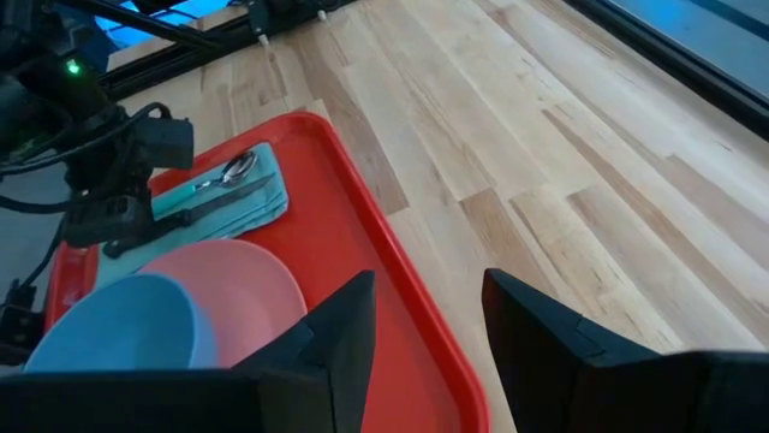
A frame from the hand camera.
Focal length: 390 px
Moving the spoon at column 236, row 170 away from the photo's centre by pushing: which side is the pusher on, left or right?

Right.

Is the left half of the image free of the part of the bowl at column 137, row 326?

No.

